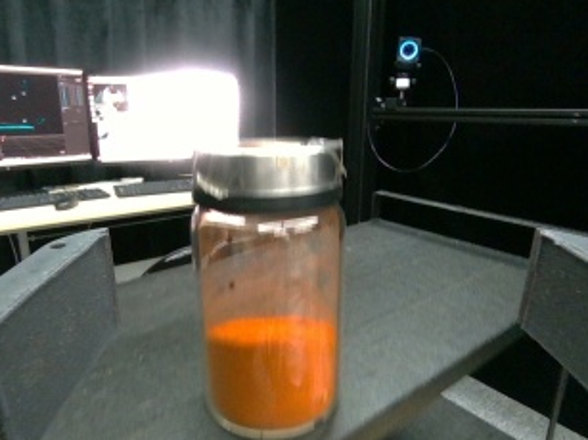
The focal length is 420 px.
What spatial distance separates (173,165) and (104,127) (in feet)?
1.391

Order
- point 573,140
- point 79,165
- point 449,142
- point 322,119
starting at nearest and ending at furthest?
point 573,140, point 449,142, point 322,119, point 79,165

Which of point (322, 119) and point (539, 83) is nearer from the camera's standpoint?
point (539, 83)

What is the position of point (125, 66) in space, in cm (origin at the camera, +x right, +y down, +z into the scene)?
(-92.1, -84.2, 222.6)

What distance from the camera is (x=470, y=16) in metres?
1.234

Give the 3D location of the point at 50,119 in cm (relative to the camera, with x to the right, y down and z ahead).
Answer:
(-112.2, -46.4, 186.1)

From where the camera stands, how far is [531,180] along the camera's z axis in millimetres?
1077

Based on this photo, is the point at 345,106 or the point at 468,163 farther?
the point at 345,106

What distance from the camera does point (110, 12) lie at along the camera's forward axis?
2.139m

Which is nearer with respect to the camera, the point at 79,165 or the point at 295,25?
the point at 295,25

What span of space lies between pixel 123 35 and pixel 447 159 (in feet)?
6.058

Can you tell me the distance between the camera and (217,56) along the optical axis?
8.368 ft

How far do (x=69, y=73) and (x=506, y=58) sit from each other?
5.913 ft

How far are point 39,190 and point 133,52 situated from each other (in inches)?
35.72

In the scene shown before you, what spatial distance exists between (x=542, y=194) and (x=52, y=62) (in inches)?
85.64

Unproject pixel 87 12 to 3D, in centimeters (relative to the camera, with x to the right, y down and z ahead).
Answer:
(-106.0, -106.4, 207.3)

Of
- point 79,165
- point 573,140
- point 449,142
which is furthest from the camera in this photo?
point 79,165

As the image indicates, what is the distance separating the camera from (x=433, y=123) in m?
1.310

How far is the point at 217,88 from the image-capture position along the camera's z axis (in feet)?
7.161

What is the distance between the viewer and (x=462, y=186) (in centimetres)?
124.0

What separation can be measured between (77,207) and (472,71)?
1477 millimetres

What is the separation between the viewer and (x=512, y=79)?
1146 mm

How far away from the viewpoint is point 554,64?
41.80 inches
